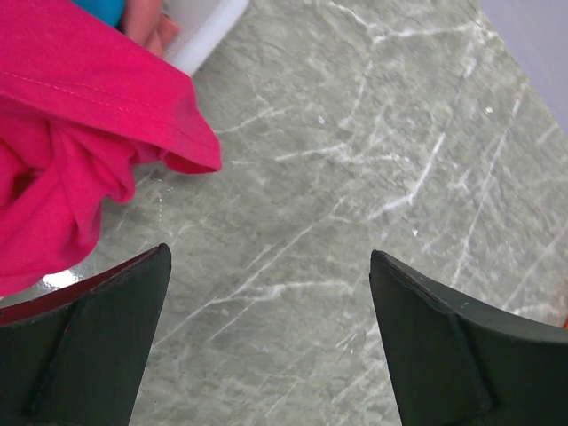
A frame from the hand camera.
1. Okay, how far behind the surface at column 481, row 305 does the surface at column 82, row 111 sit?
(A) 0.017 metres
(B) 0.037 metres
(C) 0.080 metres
C
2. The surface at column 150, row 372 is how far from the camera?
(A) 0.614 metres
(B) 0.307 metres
B
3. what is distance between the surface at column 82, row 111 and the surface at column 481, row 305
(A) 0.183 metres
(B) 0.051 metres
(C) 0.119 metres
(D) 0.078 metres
A
